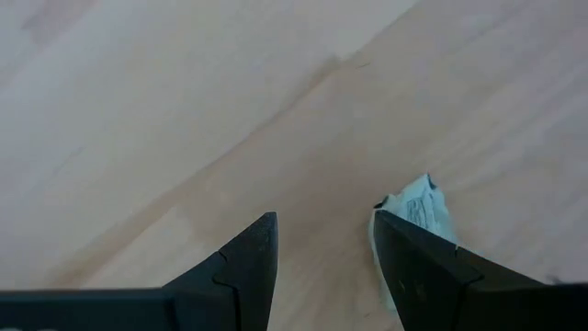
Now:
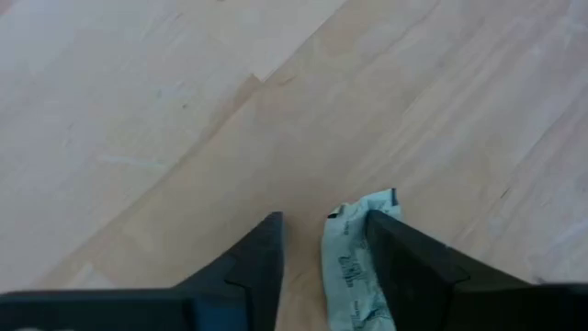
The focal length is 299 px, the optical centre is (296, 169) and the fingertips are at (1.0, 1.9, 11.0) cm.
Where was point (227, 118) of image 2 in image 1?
[302, 96]
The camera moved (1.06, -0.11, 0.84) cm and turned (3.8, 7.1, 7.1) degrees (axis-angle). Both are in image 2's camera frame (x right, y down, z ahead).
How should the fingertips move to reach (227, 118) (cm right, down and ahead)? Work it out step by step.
Same point in image 1: (302, 96)
Lens distortion: small
With the camera's turn undone = (302, 96) rotated by (-3.8, -7.1, -7.1) degrees = (257, 118)
Shift in x = 257 - 227 = 30 px
Pixels from centre = 257 - 296 = -39 px
Depth = (focal length * move right - pixels from centre * move ahead) / shift = (299 * 1.06 - (-39) * 0.84) / 30 = (316.94 - (-32.76)) / 30 = 349.7 / 30 = 11.7 cm
Right of the camera = (x - centre x) * depth / focal length = (227 - 296) * 11.7 / 299 = -2.7 cm
Down from the camera = (y - centre y) * depth / focal length = (118 - 169) * 11.7 / 299 = -2.0 cm
From the fingertips = (right, down, depth) - fingertips = (-2.7, -2.0, 11.7) - (1.0, 1.9, 11.0) = (-3.7, -3.9, 0.7) cm
Is that point where the fingertips would close? no
